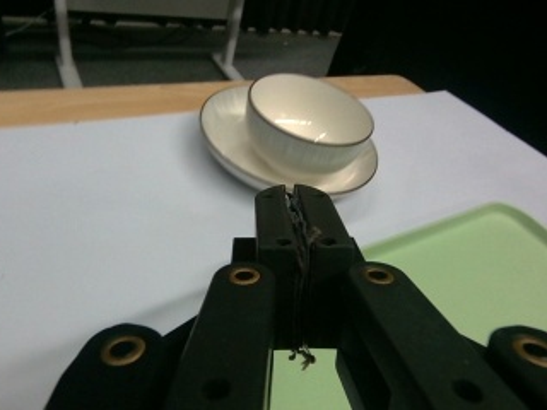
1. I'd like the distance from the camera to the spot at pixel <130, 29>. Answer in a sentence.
Looking through the camera, the spot at pixel <130, 29> is about 1.990 m away.
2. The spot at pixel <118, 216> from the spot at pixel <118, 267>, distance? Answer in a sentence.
The straight-line distance between the spot at pixel <118, 216> and the spot at pixel <118, 267> is 0.048 m.
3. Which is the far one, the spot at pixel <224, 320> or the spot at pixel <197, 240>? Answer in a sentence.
As for the spot at pixel <224, 320> and the spot at pixel <197, 240>, the farther away is the spot at pixel <197, 240>.
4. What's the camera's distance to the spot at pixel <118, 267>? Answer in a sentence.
From the viewpoint of this photo, the spot at pixel <118, 267> is 0.247 m away.
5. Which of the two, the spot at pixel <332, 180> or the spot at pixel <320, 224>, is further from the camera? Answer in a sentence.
Checking the spot at pixel <332, 180> against the spot at pixel <320, 224>, the farther from the camera turns out to be the spot at pixel <332, 180>.
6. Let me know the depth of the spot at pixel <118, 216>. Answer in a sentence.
The range from the camera to the spot at pixel <118, 216> is 0.278 m.
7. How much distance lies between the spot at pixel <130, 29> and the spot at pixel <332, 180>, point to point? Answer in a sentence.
The distance from the spot at pixel <130, 29> to the spot at pixel <332, 180> is 2.071 m.
